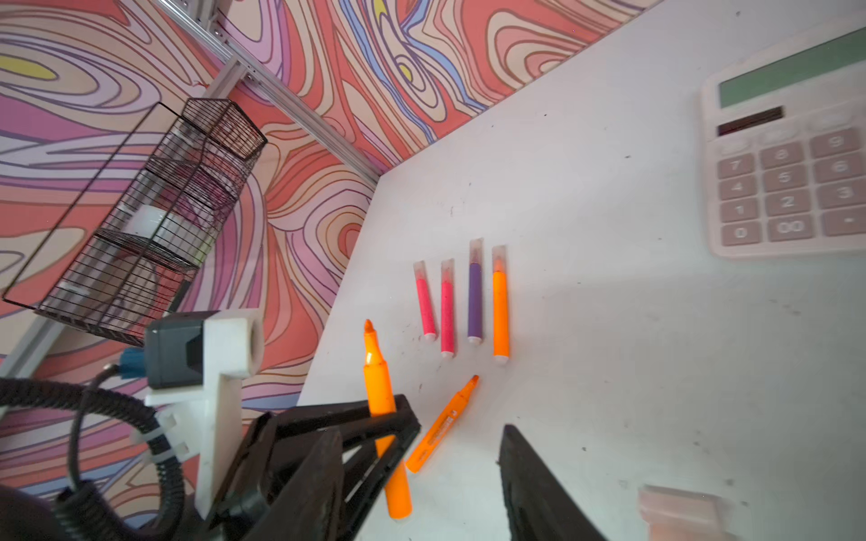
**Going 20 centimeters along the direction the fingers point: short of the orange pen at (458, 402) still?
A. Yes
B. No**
B. No

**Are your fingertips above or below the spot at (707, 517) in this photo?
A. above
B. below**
A. above

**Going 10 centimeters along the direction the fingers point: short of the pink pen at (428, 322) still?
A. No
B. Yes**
B. Yes

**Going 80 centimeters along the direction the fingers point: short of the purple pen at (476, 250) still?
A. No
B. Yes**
A. No

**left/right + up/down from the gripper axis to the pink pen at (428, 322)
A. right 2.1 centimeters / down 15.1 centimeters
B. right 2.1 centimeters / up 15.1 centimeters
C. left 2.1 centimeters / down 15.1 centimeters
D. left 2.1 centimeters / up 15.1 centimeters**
A. right 2.1 centimeters / down 15.1 centimeters

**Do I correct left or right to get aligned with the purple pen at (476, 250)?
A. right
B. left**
A. right

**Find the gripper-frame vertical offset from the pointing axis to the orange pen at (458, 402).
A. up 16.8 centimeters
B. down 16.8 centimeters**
B. down 16.8 centimeters

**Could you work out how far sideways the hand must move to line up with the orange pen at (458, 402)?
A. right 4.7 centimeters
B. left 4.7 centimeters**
A. right 4.7 centimeters

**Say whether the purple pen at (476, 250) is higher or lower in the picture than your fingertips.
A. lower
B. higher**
B. higher

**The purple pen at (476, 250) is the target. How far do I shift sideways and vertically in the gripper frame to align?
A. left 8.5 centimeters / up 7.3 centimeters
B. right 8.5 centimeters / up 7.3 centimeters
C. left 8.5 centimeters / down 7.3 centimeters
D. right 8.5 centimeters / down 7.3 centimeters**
D. right 8.5 centimeters / down 7.3 centimeters

